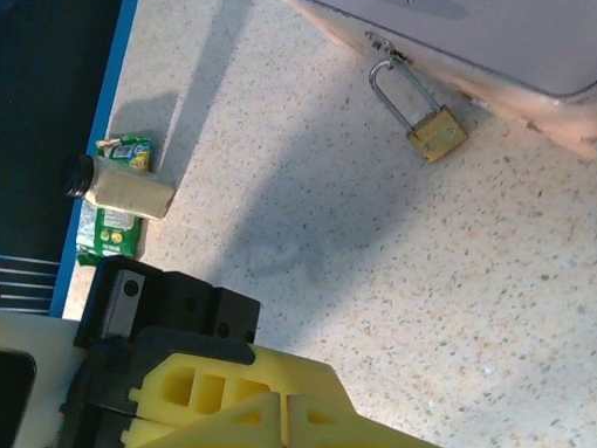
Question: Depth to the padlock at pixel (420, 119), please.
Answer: 12.1 inches

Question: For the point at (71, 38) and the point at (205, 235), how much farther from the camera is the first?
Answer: 7.6 inches

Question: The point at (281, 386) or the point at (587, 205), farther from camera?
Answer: the point at (587, 205)

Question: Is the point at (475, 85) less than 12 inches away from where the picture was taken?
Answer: yes

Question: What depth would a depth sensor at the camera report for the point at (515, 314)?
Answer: 10.4 inches

